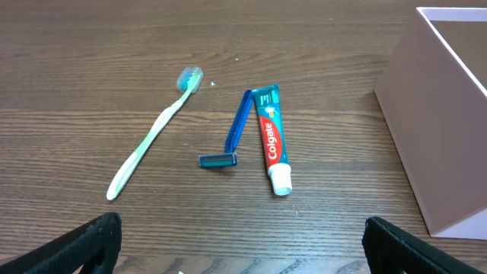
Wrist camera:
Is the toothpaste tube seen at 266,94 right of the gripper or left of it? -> right
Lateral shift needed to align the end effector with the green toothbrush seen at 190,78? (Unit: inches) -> 2.7 in left
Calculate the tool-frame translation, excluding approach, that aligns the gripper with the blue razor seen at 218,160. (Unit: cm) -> 2.5 cm left, 5.4 cm down
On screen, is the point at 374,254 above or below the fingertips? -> below
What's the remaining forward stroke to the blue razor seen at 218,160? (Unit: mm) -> 135 mm
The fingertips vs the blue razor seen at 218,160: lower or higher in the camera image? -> lower
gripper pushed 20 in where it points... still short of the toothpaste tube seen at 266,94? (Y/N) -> N
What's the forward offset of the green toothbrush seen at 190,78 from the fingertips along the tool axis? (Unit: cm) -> 24.4 cm
